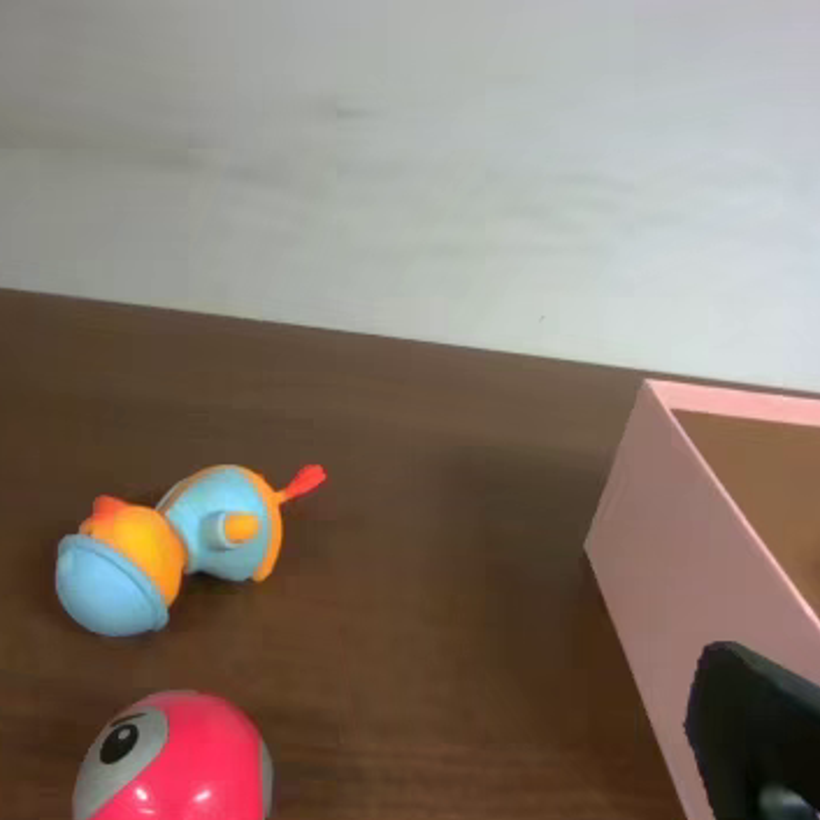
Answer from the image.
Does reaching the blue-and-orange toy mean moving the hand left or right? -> left
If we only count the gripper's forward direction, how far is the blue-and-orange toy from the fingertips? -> 20.3 cm
